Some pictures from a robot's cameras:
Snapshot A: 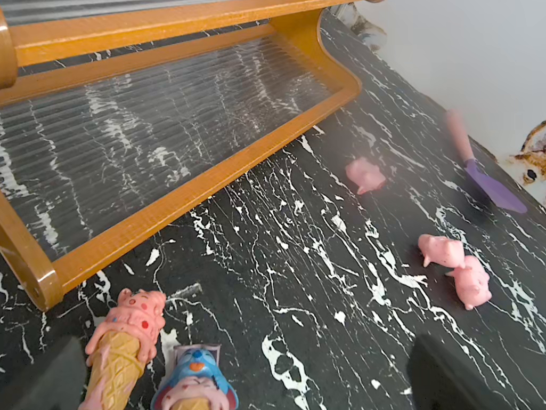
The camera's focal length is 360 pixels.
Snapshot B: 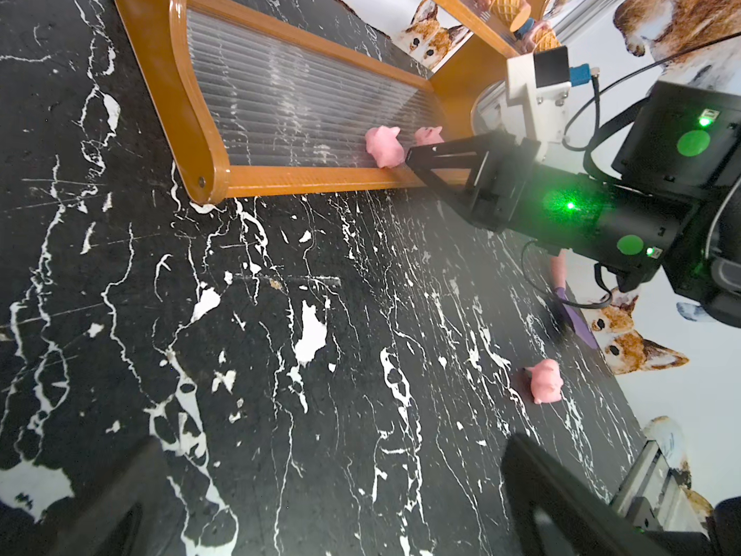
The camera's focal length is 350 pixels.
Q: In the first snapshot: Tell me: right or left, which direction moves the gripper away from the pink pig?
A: left
